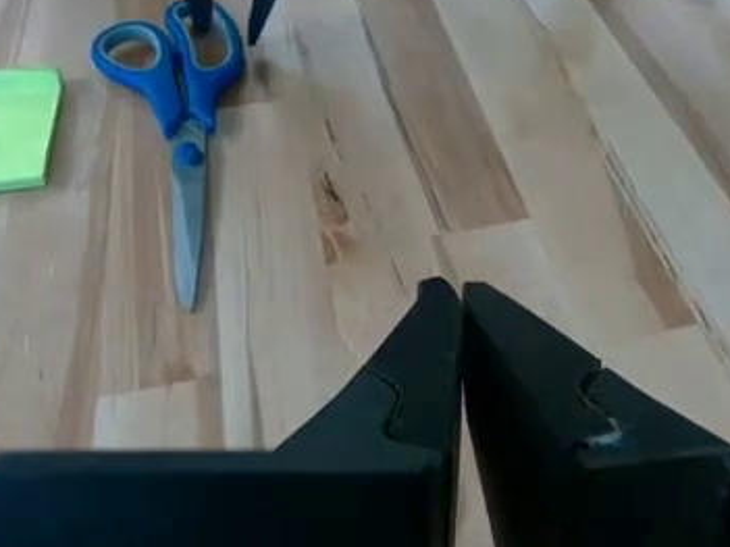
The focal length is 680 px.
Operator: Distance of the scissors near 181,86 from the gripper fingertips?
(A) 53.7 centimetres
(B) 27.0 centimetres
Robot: (B) 27.0 centimetres
